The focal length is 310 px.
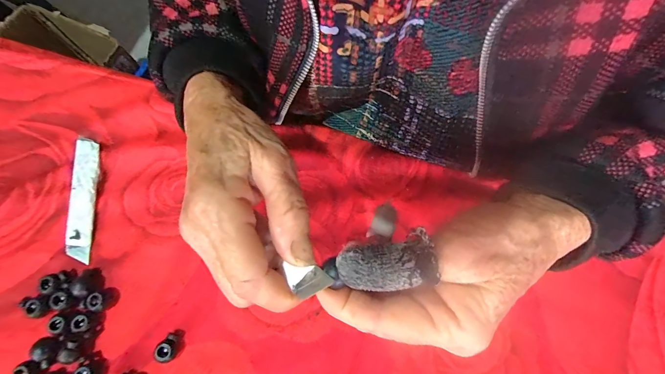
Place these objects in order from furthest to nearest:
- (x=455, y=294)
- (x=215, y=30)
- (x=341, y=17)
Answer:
(x=215, y=30), (x=341, y=17), (x=455, y=294)

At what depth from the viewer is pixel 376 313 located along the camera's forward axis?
0.497ft

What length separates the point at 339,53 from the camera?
0.630ft

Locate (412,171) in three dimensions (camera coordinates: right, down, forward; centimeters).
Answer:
(7.1, -1.4, 27.5)

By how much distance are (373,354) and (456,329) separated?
116mm

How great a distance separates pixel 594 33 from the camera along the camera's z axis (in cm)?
14.1

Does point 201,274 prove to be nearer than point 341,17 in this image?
No

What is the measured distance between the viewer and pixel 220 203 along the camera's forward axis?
142 millimetres

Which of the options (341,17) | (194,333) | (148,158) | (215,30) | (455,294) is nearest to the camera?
(455,294)

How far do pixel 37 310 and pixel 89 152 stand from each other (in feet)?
0.41

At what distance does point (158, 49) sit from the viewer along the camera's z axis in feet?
0.70

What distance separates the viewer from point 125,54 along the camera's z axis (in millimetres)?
606

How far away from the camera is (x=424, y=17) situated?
171mm

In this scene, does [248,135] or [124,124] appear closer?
[248,135]

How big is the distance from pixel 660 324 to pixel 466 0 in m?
0.29

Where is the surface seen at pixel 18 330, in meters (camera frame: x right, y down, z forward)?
(-0.231, 0.105, 0.229)

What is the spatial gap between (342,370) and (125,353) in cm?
15.9

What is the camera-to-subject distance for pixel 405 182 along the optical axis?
27.2 centimetres

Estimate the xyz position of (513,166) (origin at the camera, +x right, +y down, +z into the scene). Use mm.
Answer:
(144, -16, 248)

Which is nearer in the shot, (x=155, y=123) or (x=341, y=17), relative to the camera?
(x=341, y=17)

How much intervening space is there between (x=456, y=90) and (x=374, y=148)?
0.10 m

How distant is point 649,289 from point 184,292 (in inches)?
14.61

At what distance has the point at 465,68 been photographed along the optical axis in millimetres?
179
